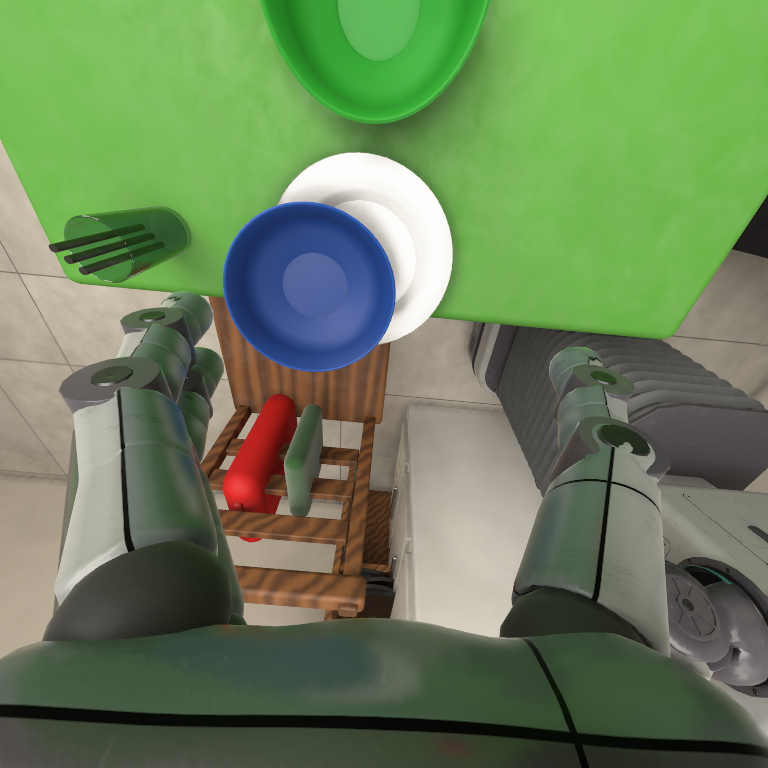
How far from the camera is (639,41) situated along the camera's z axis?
0.333 metres

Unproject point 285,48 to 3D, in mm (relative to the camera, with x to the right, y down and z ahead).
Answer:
(-90, -308, 292)

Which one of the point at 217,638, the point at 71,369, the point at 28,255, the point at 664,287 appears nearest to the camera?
the point at 217,638

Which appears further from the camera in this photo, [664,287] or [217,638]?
[664,287]

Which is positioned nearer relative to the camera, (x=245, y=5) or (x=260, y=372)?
(x=245, y=5)

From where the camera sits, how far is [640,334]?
0.520m

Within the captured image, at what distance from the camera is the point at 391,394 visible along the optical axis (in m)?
1.603

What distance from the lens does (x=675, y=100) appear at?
14.06 inches

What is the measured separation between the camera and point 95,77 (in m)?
0.366

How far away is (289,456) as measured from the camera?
691mm

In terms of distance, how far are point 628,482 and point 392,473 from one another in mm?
1951

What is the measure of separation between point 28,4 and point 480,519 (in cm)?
137.2

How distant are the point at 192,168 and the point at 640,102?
0.542 m

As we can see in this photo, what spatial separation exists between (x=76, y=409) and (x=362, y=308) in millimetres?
441

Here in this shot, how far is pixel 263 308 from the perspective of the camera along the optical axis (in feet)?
1.521

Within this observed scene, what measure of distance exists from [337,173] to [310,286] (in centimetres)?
14.9

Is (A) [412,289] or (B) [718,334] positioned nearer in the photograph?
(A) [412,289]

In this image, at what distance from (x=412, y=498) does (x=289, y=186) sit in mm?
1040

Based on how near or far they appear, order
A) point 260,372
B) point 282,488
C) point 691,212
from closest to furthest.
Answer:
point 691,212 < point 282,488 < point 260,372

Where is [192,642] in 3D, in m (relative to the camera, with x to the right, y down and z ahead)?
(-0.019, 0.026, 0.032)

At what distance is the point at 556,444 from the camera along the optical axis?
80.0 cm

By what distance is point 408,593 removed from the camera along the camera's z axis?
941mm

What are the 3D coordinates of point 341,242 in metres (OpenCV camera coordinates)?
(-0.058, -0.194, 0.437)
